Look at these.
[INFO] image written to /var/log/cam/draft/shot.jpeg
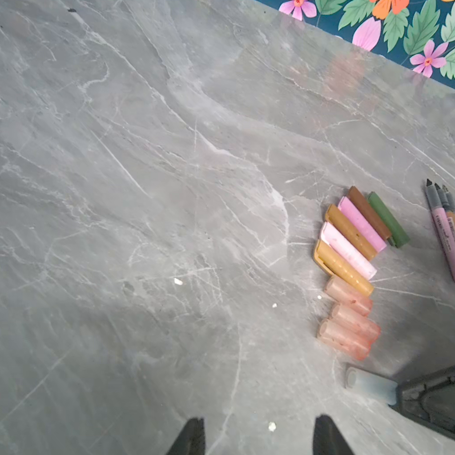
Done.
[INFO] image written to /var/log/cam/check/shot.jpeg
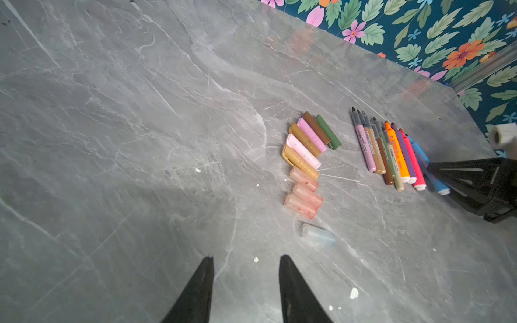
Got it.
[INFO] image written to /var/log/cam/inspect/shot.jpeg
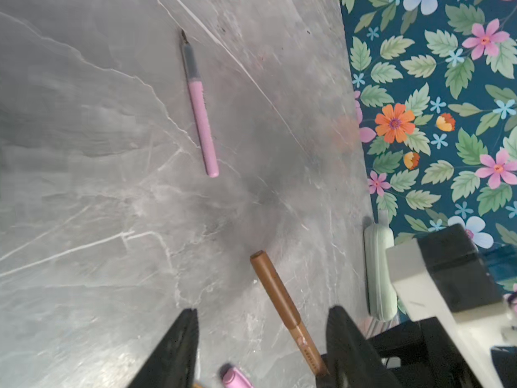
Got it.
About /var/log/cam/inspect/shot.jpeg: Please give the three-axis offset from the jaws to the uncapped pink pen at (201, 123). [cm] 5.3 cm to the left, 0.8 cm up and 17.5 cm forward in the gripper frame.
